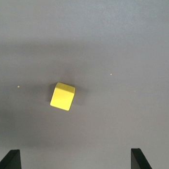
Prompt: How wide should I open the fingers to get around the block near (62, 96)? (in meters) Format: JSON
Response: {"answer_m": 0.052}

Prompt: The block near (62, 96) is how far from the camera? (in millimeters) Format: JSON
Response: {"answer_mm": 455}

